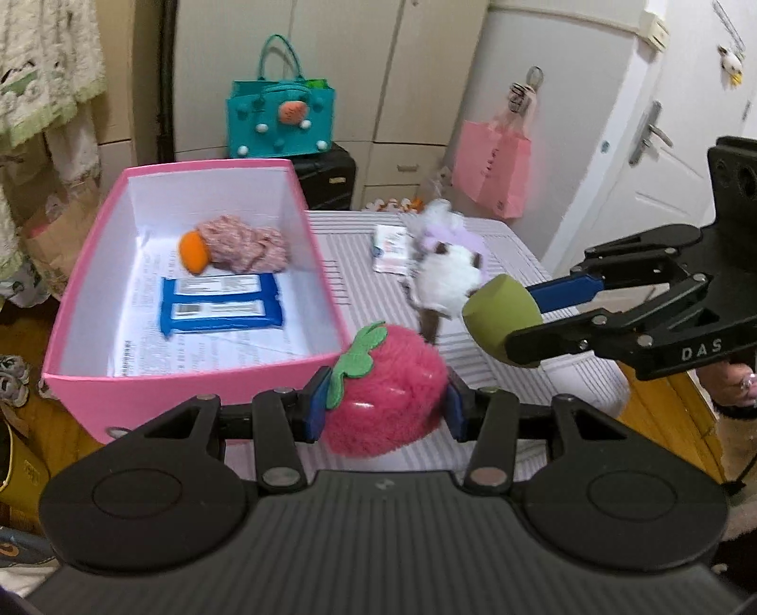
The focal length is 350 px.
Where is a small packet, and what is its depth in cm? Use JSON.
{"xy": [391, 242], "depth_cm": 46.2}
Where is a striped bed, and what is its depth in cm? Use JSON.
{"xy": [359, 294], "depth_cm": 40.8}
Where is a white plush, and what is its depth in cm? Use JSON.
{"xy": [446, 282], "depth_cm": 37.8}
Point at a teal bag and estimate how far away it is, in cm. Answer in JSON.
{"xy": [279, 118], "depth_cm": 82.4}
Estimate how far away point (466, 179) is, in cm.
117.2
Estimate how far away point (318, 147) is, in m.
0.953
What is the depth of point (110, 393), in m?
0.154
